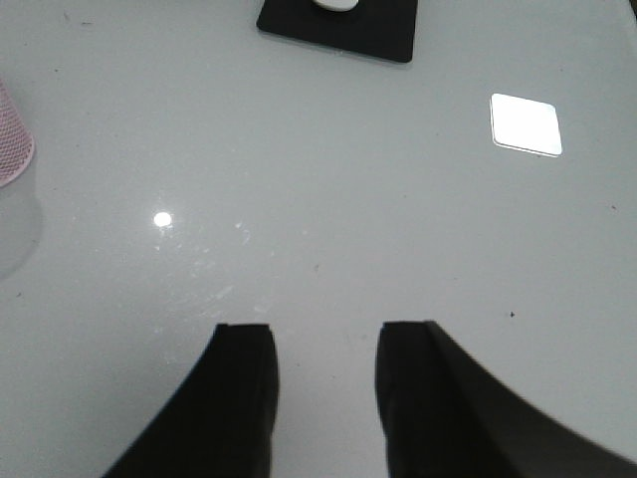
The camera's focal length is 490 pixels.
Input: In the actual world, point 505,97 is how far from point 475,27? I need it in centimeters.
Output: 11.1 centimeters
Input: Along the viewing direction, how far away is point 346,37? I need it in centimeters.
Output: 51.1 centimeters
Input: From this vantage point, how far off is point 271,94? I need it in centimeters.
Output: 45.5 centimeters
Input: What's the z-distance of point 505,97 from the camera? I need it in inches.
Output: 19.6 inches
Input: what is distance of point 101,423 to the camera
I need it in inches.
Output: 11.4 inches
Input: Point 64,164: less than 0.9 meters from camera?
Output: yes
